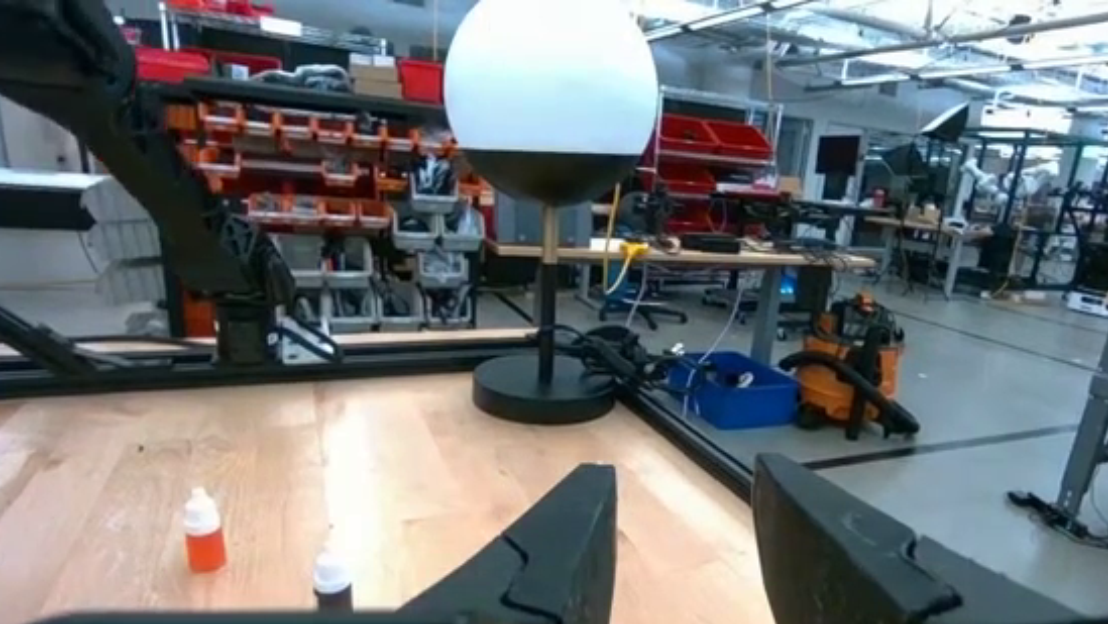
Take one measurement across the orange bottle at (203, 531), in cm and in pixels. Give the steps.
Real size ≈ 4.9 cm
Opposite edges: (198, 487), (208, 569)
Apparent size = sqrt((208 - 198)^2 + (569 - 487)^2) = 83 px
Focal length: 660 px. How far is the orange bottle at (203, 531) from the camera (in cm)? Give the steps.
Depth = focal length * real size / apparent size = 660 * 4.9 / 83 = 39.0 cm
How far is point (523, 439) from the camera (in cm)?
60.7
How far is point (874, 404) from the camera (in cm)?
283.3
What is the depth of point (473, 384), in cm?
74.7
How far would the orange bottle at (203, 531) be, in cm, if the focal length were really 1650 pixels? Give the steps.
Depth = focal length * real size / apparent size = 1650 * 4.9 / 83 = 97.4 cm
